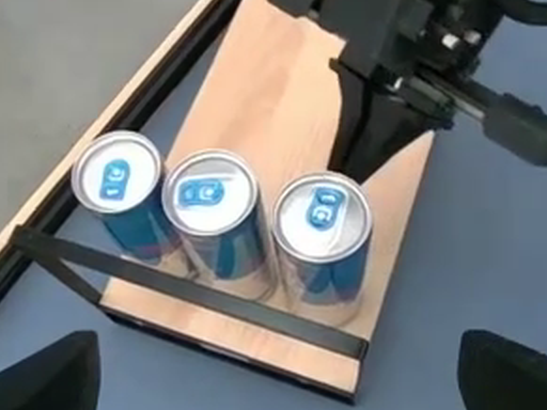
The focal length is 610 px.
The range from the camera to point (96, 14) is 1728 millimeters.
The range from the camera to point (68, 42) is 1696 millimeters.
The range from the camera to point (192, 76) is 594 millimeters.
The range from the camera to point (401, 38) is 294 millimeters.
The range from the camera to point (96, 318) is 488 millimeters.
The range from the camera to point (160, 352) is 473 millimeters.
